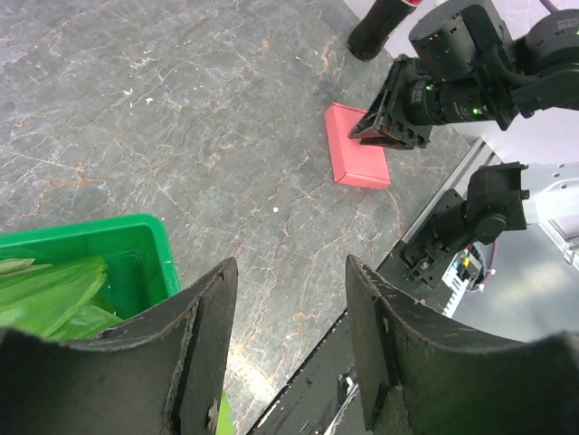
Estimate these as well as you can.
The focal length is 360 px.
Which direction and how far sideways to align the fingertips with the green crate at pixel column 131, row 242?
a: left 14.9 centimeters
b: right 14.9 centimeters
=> a
How much further along its pointing direction must the tool tip go to reach the level of the green crate?
a: 11.5 centimeters
b: 2.6 centimeters
c: 1.2 centimeters
d: 5.4 centimeters
=> a
